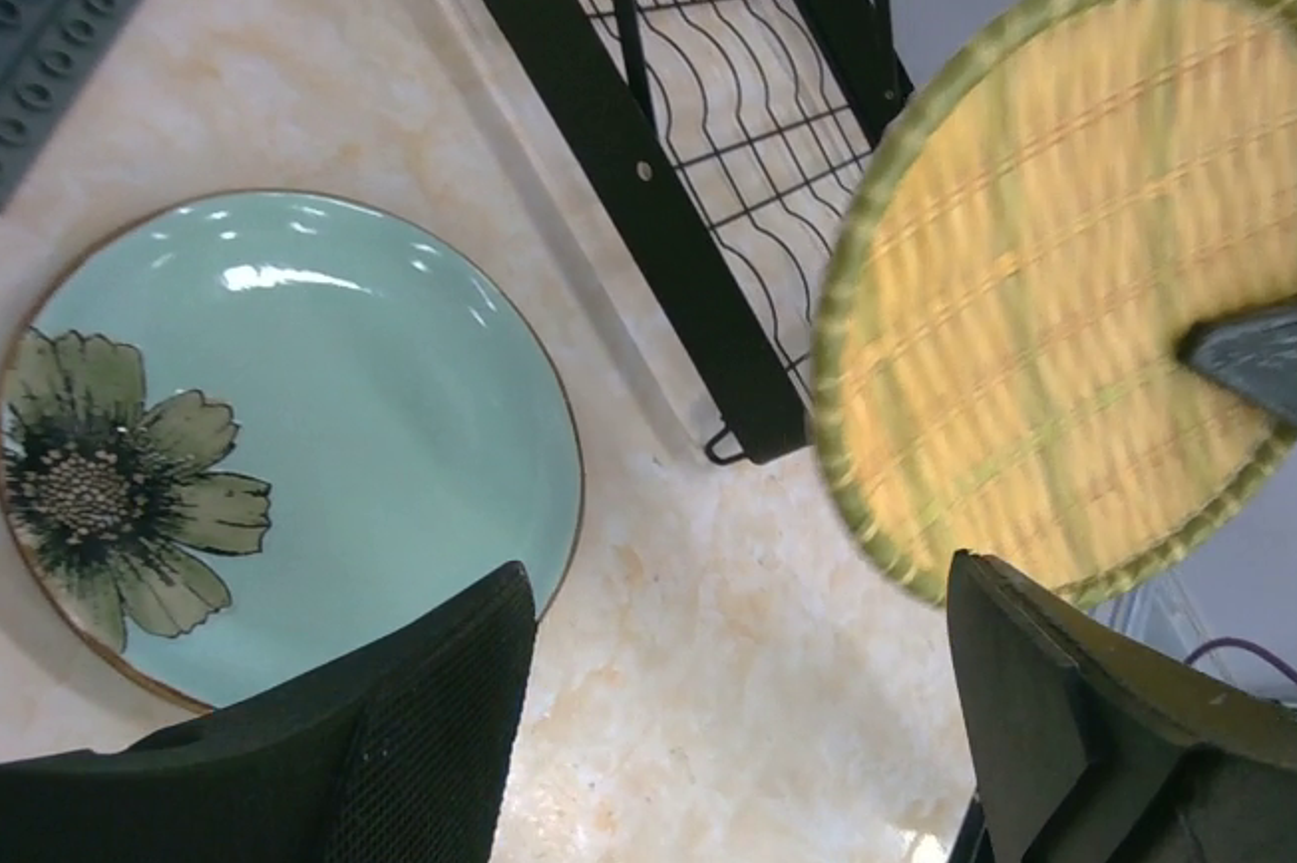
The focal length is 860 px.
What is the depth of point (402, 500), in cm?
33.8
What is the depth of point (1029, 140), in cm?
19.8
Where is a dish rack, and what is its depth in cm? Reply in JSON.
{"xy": [723, 92], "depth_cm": 52.3}
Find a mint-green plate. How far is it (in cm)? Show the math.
Location: (289, 446)
Edge pixels: (7, 512), (543, 354)
Apparent span = √((543 - 7)² + (512 - 354)²) = 559 px
Physical span ≈ 19.2 cm
Distance = focal length × physical span / apparent span = 860 × 19.2 / 559 = 29.5 cm
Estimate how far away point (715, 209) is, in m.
0.493
